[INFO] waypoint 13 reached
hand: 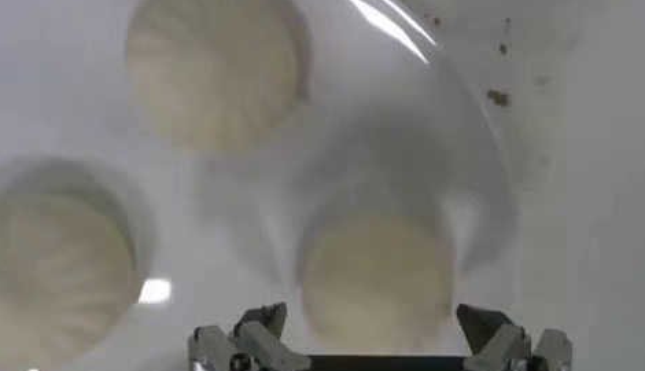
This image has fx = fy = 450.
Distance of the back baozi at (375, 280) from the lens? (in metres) ~0.246 m
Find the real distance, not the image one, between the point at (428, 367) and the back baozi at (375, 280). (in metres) ~0.091 m
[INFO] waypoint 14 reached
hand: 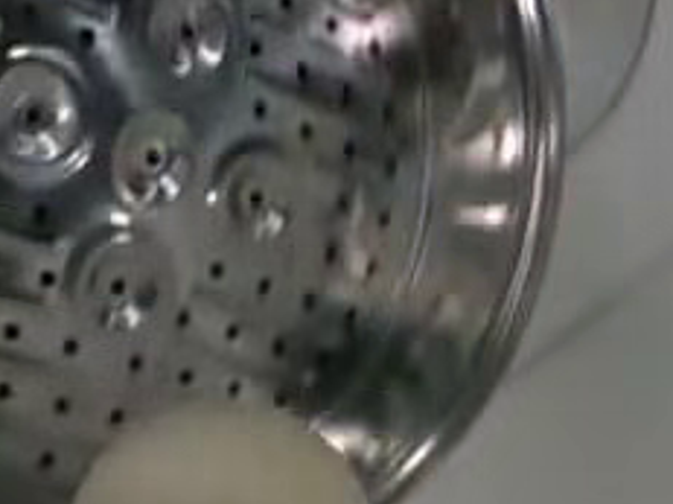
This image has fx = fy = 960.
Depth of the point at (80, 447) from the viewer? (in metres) ~0.364 m
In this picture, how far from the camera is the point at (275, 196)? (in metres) ~0.416 m
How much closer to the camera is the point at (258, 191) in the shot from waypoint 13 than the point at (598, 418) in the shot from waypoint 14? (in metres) 0.412 m
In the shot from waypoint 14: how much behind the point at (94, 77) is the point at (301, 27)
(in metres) ~0.058 m
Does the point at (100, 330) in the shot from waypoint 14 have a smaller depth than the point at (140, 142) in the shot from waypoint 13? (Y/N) N
